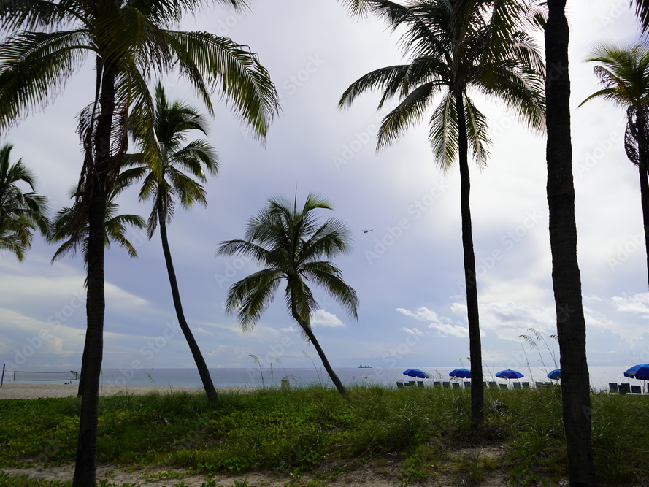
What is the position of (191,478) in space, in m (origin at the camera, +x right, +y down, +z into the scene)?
(-2.23, 3.95, 7.56)

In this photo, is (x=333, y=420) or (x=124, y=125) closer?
(x=124, y=125)

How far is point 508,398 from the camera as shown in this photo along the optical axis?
10.7m

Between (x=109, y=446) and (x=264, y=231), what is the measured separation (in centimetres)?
936

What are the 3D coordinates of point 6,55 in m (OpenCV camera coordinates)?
(-4.72, -2.78, 6.68)

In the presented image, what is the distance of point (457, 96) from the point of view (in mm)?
10073

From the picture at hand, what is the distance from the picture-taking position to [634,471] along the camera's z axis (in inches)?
230

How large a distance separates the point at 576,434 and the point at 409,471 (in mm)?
3052

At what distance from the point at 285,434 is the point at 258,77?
23.0ft

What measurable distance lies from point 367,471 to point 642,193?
345 inches

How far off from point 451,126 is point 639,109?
430 centimetres

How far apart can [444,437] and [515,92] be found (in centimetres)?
797

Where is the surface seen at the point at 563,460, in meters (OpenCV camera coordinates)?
(3.49, 3.16, 6.58)

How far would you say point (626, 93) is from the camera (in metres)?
10.7

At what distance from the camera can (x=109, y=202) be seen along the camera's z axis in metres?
19.0

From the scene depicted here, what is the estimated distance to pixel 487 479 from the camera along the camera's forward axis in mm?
6534

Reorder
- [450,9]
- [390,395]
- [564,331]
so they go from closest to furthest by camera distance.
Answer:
[564,331], [450,9], [390,395]

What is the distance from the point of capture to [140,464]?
854 centimetres

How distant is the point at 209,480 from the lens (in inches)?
276

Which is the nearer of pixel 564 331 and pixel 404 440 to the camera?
pixel 564 331

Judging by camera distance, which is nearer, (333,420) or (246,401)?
(333,420)

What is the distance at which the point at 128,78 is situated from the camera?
6259mm

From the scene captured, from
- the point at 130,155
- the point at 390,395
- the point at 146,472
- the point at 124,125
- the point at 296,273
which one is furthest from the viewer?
the point at 296,273
